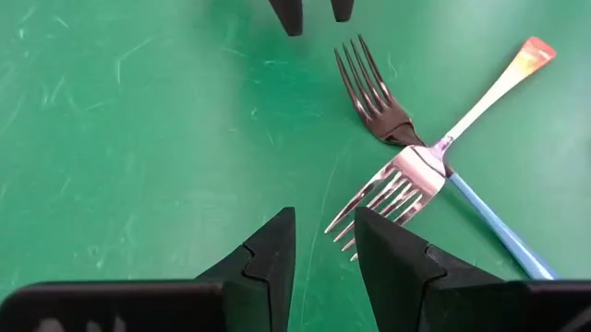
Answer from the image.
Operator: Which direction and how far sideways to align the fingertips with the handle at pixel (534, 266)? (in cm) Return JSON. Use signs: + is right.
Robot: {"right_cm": 10.3}
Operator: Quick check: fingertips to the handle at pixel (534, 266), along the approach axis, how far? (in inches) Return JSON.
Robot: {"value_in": 0.9}
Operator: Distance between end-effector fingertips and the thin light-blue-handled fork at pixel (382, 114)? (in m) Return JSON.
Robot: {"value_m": 0.089}
